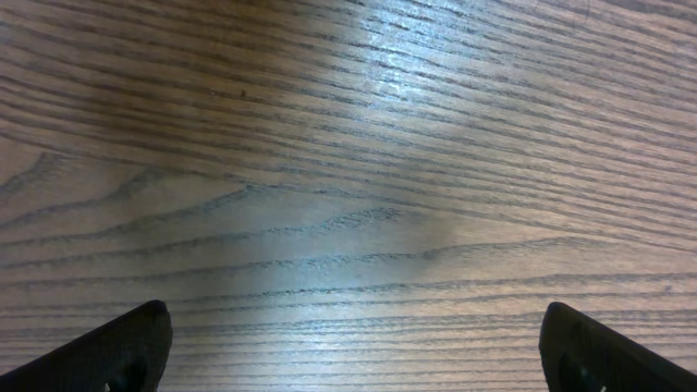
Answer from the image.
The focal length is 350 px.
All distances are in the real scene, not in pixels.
Pixel [168, 37] and pixel [651, 269] are 21.3 cm apart.
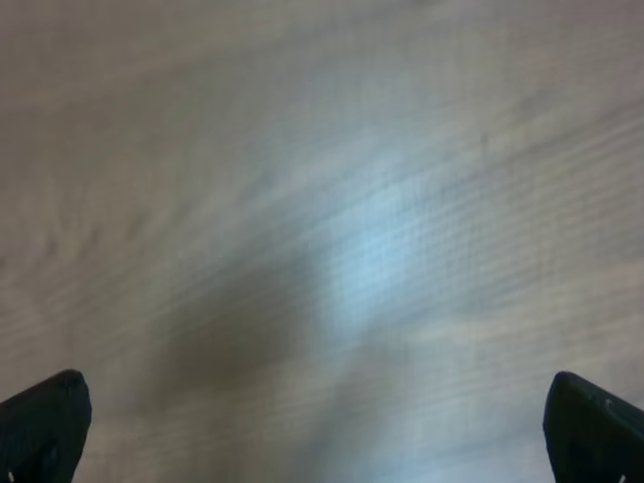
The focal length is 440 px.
Pixel [309, 266] and pixel [408, 50] are 15.9 cm apart.
